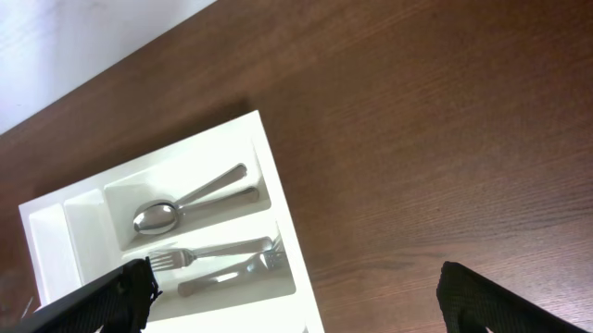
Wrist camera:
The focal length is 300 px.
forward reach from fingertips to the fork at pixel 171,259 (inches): 10.5
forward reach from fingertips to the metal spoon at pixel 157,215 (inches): 11.4
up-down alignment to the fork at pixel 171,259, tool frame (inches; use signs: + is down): 9.2
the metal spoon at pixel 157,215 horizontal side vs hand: left
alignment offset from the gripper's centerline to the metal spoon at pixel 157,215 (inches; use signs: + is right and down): (-7.8, 6.9)
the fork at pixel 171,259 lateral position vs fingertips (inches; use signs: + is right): -7.1
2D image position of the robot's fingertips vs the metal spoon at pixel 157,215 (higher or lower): lower
